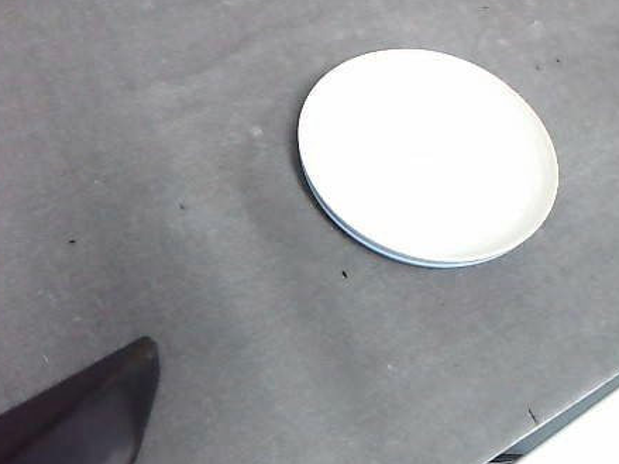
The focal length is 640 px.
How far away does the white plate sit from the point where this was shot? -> 51.0 cm
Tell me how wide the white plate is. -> 20.8 cm
